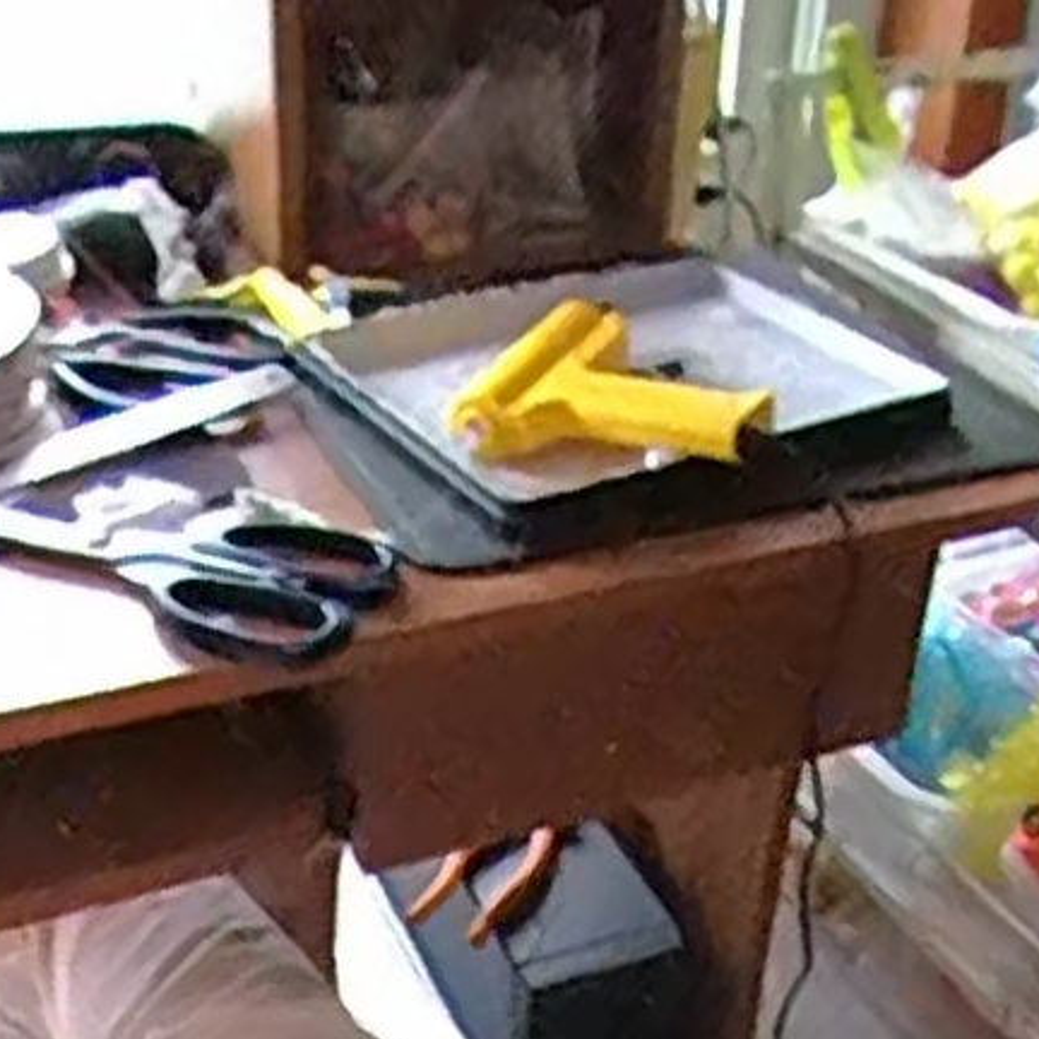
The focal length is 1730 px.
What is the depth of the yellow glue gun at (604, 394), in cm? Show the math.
Endpoints: (448, 408), (773, 410)
Actual span ≈ 14.0 cm
Apparent span = √((773 - 448)² + (410 - 408)²) = 325 px
Distance from the camera = focal length × actual span / apparent span = 1730 × 14.0 / 325 = 74.5 cm
